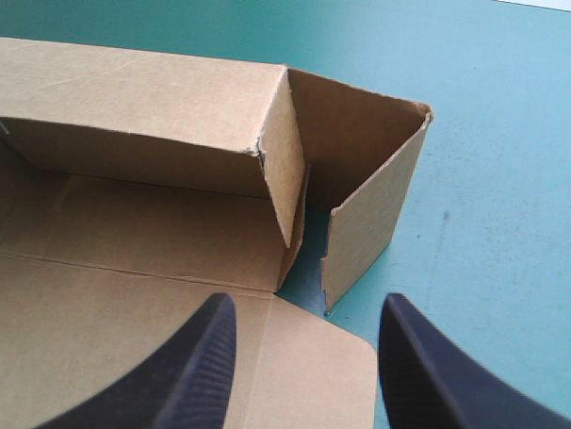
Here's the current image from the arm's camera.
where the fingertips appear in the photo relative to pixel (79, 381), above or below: above
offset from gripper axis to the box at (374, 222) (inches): right by 2.2, then down by 2.5
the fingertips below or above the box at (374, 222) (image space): below
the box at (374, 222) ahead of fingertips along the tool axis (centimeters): 22.3
